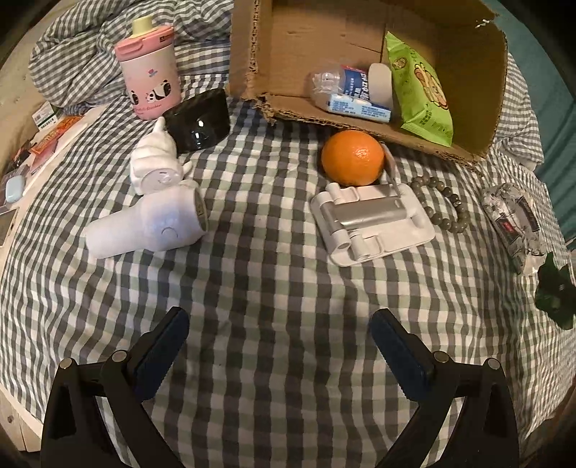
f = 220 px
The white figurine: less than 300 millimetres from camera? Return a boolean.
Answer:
True
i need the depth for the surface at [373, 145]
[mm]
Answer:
155 millimetres.
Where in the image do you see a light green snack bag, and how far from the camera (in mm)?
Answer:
[421, 86], 150 millimetres
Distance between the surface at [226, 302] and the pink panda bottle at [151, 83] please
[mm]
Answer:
291 millimetres.
